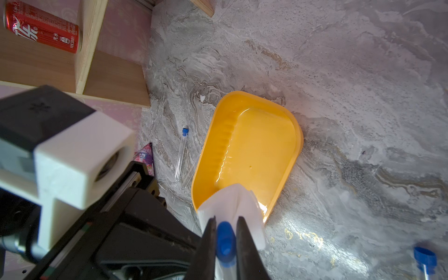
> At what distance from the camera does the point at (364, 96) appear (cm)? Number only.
21.0
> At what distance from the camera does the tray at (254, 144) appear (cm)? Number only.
31.1
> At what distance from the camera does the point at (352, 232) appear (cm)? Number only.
21.6
